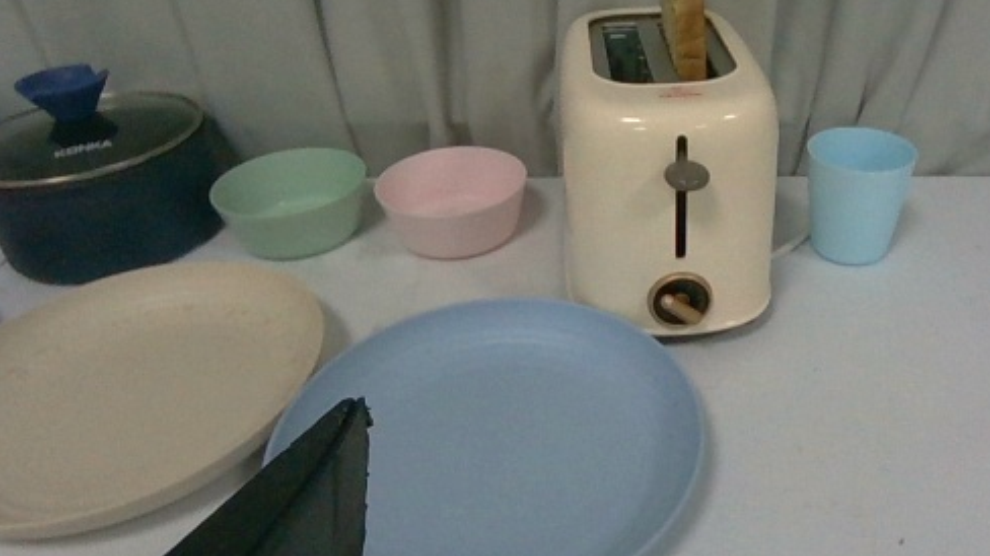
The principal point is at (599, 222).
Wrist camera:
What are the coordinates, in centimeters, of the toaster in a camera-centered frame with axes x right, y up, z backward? (3.7, 3.6, -44.7)
